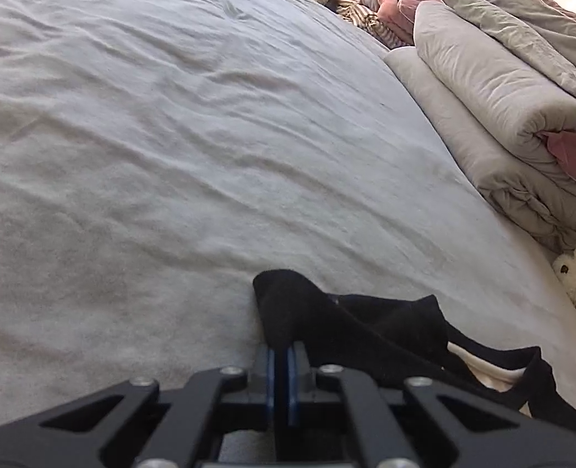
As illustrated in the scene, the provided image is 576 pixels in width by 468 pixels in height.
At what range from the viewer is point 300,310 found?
17.3 centimetres

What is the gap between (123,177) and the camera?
19.4cm

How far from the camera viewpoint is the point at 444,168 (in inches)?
22.20

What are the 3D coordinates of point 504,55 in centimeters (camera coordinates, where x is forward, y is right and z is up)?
(69.4, 43.7, 36.3)

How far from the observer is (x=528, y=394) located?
0.909 ft

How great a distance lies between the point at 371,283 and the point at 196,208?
121mm

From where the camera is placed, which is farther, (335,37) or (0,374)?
(335,37)

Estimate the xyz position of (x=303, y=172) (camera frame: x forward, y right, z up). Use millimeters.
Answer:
(308, 12, 47)

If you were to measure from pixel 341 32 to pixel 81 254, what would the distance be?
3.251ft

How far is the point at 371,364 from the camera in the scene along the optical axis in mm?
177

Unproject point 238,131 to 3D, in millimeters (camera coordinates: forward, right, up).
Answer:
(298, -36, 76)

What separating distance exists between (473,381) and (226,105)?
0.277 m

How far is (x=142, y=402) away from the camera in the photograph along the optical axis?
80mm

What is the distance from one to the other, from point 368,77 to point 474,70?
215 mm

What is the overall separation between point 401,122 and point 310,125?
297 mm

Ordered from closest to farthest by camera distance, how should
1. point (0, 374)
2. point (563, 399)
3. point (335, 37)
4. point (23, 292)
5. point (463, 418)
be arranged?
point (463, 418)
point (0, 374)
point (23, 292)
point (563, 399)
point (335, 37)

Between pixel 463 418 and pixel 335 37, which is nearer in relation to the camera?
pixel 463 418

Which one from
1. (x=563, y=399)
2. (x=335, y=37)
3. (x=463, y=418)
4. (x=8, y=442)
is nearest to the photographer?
(x=8, y=442)

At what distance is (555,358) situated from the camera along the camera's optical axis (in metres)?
0.388

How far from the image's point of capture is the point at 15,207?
14.4cm

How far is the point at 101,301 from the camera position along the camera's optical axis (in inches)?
5.67

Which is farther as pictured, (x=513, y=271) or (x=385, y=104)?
(x=385, y=104)

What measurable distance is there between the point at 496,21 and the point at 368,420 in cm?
97.0
